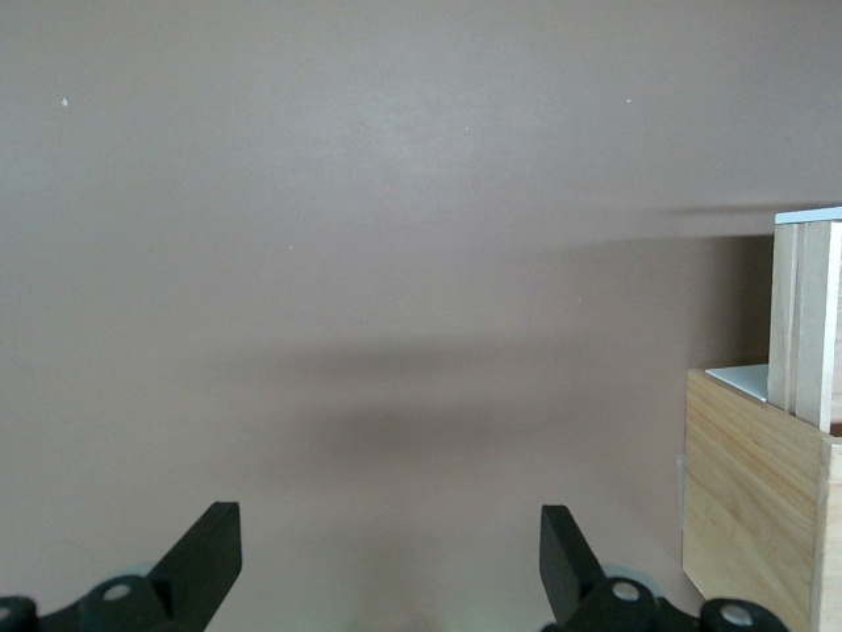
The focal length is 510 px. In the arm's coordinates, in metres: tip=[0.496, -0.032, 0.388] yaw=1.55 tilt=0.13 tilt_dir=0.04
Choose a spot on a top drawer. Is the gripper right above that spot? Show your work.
Top drawer: pixel (805, 317)
Spot straight below the gripper: (412, 301)
Error right in the image ≈ 0.323 m
Error up in the image ≈ 0.006 m (measured parallel to the ground, though from here the point appears below the landing spot)
Image right, in the arm's axes = (cos(yaw), sin(yaw)) = (cos(1.55), sin(1.55)) = (0.021, 1.000)
Image up, in the arm's axes = (-sin(yaw), cos(yaw)) = (-1.000, 0.021)
Move = error right * image right + error up * image up = 0.323 * (0.021, 1.000) + 0.006 * (-1.000, 0.021) = (0.001, 0.323) m
Goal = tip + move = (0.496, -0.032) + (0.001, 0.323) = (0.497, 0.291) m
Length of the move = sqrt(0.001^2 + 0.323^2) = 0.323 m
Lined up (within 0.02 m)? 0.323 >= 0.02, so no
